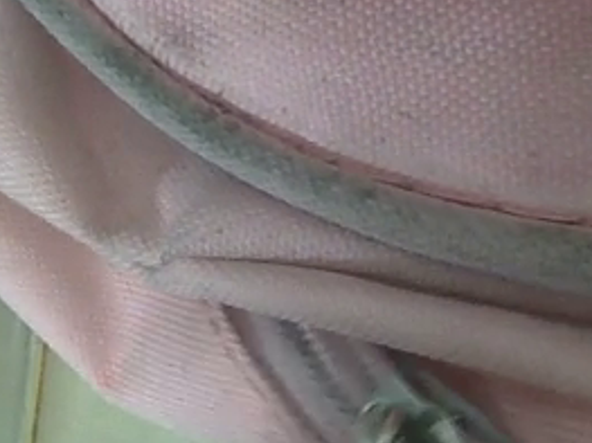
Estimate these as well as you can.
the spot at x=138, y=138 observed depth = 10 centimeters
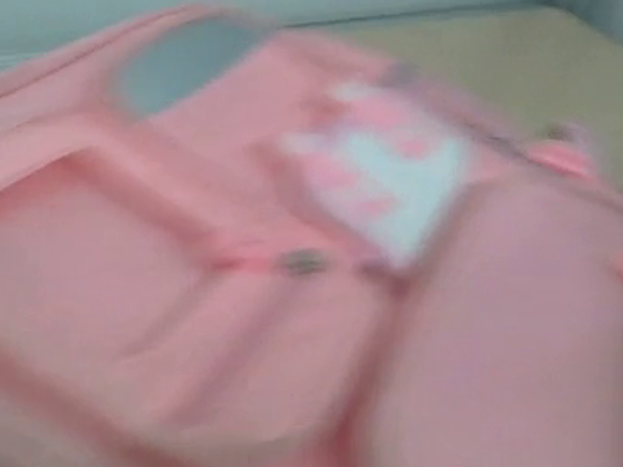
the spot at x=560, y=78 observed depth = 62 centimeters
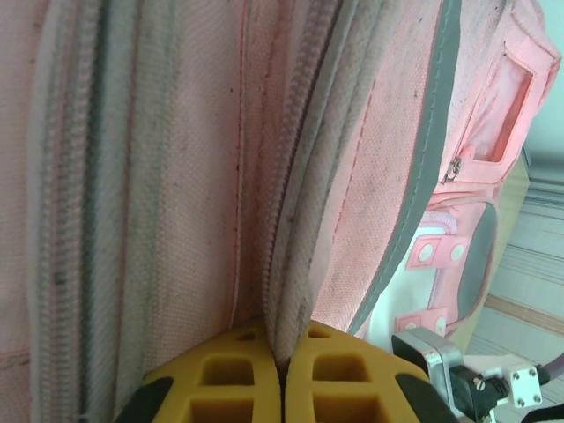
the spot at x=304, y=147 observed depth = 6 centimeters
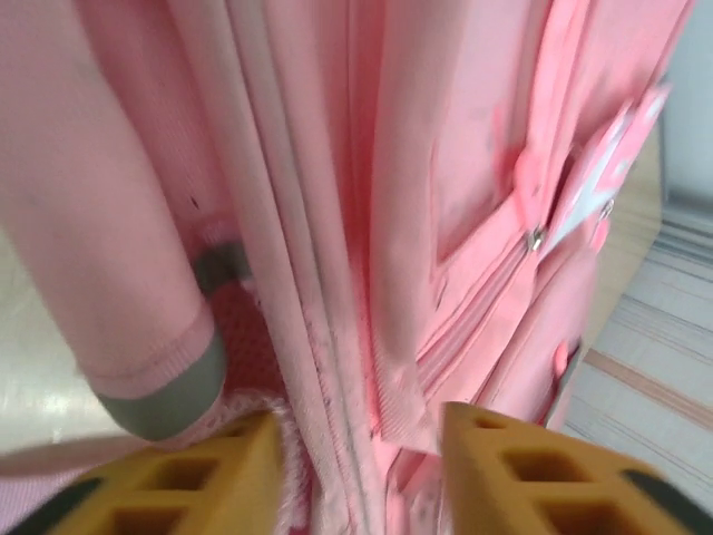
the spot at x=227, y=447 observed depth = 7 centimeters
